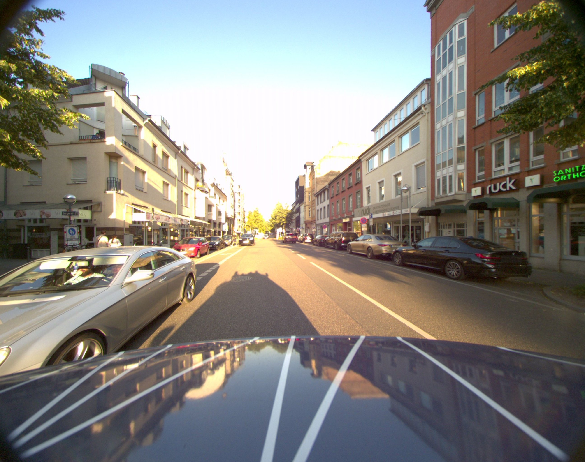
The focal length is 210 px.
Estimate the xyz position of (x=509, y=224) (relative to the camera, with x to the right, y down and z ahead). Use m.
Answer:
(11.14, -0.47, 10.60)

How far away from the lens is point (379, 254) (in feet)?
37.1

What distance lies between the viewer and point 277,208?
66975 mm

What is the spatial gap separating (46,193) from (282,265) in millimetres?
16318

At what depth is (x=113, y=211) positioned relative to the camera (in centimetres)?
1270

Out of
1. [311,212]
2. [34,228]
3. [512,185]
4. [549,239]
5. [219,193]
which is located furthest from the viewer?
[311,212]

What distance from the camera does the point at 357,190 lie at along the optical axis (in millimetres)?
24158

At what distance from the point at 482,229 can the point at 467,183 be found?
2.53m

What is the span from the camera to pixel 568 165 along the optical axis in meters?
7.24

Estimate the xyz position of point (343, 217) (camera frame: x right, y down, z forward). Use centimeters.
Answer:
(687, -213, 2844)

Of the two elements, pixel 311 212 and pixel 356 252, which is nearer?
pixel 356 252

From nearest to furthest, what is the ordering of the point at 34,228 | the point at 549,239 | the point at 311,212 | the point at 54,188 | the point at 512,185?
the point at 549,239 → the point at 512,185 → the point at 54,188 → the point at 34,228 → the point at 311,212

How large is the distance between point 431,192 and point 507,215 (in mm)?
3775

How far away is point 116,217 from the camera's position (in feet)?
42.1

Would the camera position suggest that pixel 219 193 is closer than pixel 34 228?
No

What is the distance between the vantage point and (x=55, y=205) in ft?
43.3

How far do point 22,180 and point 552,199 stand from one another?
14.6 m

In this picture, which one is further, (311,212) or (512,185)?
(311,212)

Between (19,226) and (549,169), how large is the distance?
2843 centimetres

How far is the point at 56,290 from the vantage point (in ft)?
10.9

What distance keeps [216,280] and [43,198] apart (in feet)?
49.7

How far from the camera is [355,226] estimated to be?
84.3 feet

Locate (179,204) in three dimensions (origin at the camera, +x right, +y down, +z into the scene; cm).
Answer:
(-1236, -316, 2218)
